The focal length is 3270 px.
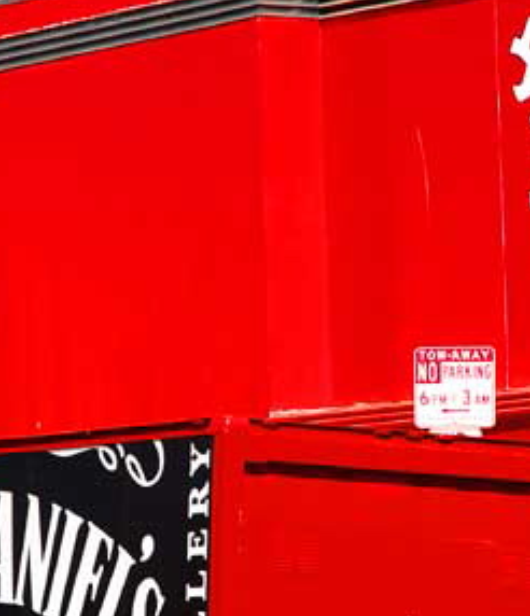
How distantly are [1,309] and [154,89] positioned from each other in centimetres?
251

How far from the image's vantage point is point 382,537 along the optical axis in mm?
17702

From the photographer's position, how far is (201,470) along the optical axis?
17135 mm

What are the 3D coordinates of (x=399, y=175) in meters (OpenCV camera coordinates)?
(1.06, -1.05, 25.97)

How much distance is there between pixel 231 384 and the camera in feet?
86.1

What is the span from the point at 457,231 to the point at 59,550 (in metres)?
8.21

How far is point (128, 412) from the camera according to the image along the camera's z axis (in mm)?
27136

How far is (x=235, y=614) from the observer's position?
670 inches

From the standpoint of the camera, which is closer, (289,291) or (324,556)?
(324,556)

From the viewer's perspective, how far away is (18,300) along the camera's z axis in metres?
28.1

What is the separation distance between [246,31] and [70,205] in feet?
7.96

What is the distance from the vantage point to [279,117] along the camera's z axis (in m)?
26.4

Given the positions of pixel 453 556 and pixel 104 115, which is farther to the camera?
pixel 104 115

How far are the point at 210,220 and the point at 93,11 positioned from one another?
2.41m

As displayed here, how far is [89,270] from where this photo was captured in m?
27.5

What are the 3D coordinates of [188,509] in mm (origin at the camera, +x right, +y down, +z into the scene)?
(-403, 1064, 17233)

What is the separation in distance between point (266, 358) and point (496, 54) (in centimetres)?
302

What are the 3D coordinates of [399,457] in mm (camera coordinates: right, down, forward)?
(731, 812, 17739)

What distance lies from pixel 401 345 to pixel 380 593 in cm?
825

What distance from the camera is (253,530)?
56.3ft
